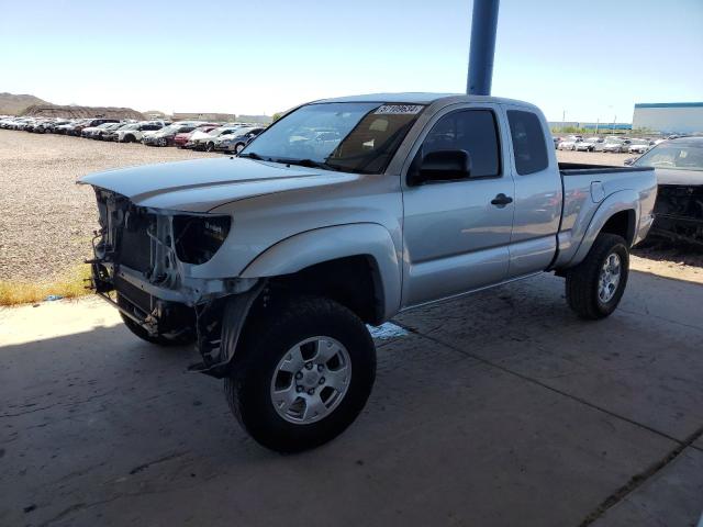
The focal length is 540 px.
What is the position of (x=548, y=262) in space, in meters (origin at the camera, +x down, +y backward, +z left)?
(0.00, -4.57, -1.66)

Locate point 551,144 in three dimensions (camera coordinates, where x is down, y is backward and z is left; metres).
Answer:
(-0.99, -4.49, -1.66)

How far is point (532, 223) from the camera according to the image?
4.26 m

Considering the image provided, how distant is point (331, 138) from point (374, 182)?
0.74 metres

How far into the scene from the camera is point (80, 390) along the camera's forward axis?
3652 mm

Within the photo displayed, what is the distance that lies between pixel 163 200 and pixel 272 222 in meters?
0.56

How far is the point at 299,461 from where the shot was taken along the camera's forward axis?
9.78ft

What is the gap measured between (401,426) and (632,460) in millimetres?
1289

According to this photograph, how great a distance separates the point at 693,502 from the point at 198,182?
3.04 meters

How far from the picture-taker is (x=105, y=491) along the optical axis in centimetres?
269

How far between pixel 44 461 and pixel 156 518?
0.85 m

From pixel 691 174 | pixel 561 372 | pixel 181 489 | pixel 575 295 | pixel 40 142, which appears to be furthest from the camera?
pixel 40 142

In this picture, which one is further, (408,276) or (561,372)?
(561,372)

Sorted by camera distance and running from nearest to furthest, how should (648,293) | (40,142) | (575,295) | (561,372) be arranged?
1. (561,372)
2. (575,295)
3. (648,293)
4. (40,142)

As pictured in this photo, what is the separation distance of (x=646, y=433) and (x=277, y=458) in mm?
2214

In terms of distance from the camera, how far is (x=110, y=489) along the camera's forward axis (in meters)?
2.71

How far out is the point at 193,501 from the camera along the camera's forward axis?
264cm

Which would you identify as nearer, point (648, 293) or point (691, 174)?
point (648, 293)

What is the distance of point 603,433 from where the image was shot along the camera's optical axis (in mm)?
3275

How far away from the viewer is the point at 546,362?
14.0 feet

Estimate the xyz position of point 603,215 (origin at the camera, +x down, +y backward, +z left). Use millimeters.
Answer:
(-431, -4898, -2273)

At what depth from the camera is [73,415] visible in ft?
11.0

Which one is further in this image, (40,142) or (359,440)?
(40,142)
